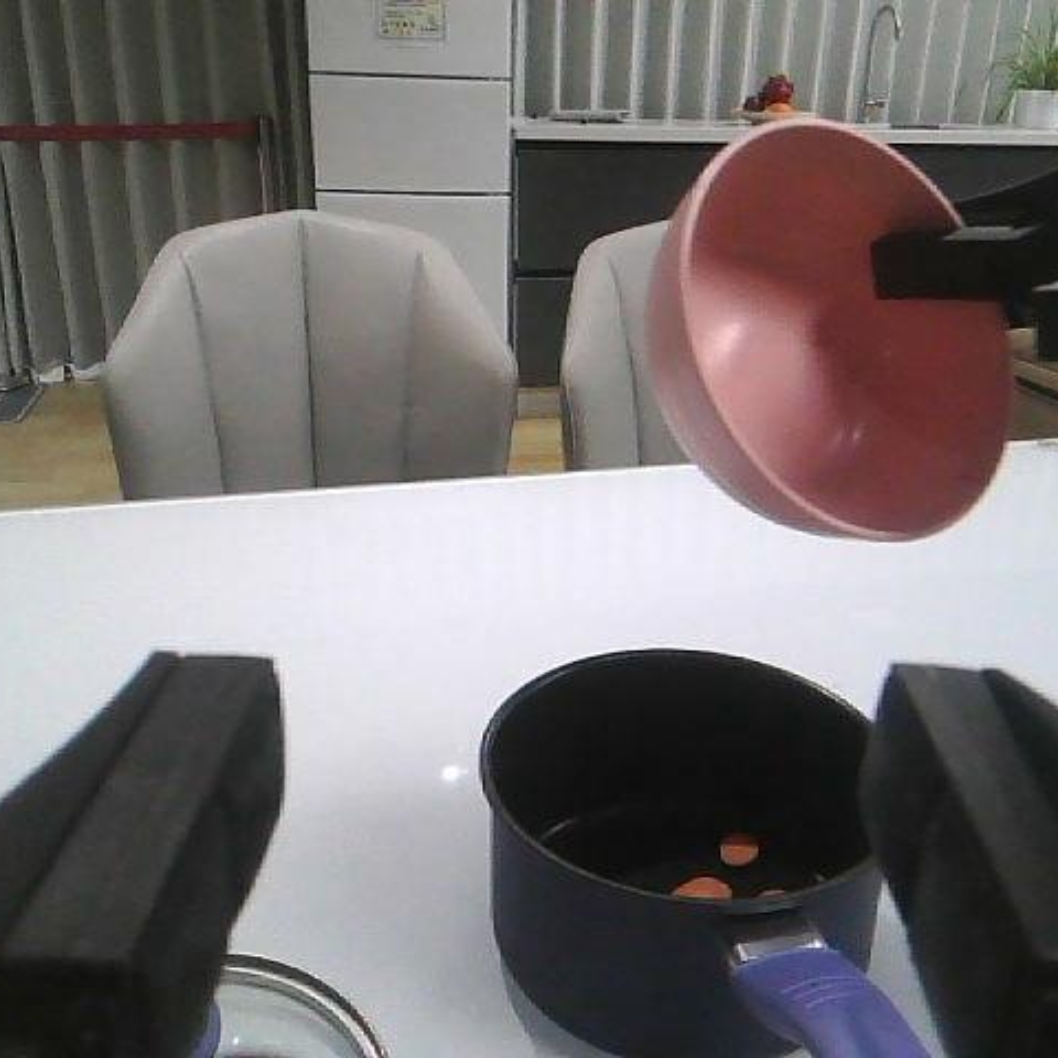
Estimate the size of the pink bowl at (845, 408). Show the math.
True size ≈ 12.8 cm
Edge pixels: (829, 122), (829, 534)
Size in pixels = 534 − 122 = 412 px
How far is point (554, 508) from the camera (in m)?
0.910
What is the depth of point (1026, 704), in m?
0.097
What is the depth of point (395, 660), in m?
0.670
